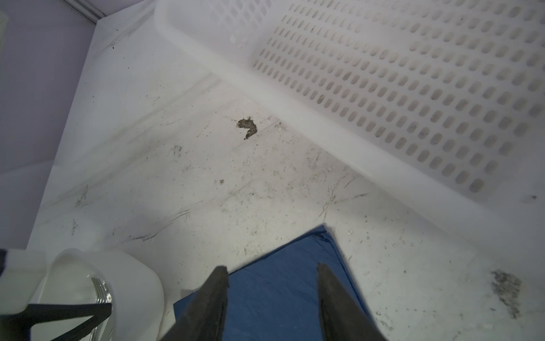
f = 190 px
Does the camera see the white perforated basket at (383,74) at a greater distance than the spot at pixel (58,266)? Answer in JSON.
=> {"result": false}
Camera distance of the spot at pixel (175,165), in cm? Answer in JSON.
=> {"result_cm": 28.3}
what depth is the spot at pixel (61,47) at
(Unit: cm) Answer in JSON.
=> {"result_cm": 47.8}
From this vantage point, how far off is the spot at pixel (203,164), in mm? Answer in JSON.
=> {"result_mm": 262}
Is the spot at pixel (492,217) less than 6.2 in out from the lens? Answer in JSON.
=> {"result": true}
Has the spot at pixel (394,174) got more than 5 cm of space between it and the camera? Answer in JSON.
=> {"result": true}
